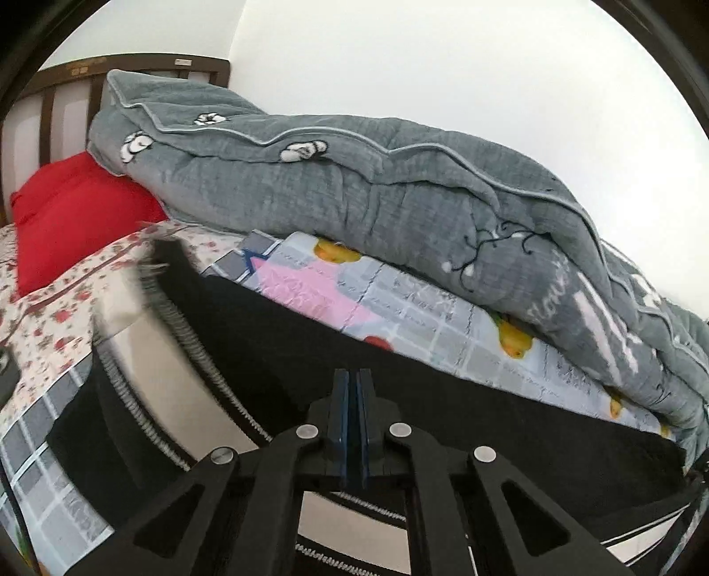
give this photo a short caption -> gripper over a cloth-covered bed
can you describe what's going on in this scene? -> a dark gripper is reaching over a bed with a black and cream striped cloth spread out on it, one corner of which looks blurry and raised. behind the cloth there's a bulky grey quilt heaped against a white wall. a red pillow sits on the left by a wooden headboard.
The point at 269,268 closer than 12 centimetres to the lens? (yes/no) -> no
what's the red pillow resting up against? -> it's next to the dark wooden headboard, on the floral bedding.
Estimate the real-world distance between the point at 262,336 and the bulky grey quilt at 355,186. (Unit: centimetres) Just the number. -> 22.9
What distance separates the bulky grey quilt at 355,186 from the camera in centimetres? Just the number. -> 33.4
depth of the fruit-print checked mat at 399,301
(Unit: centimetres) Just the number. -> 29.7
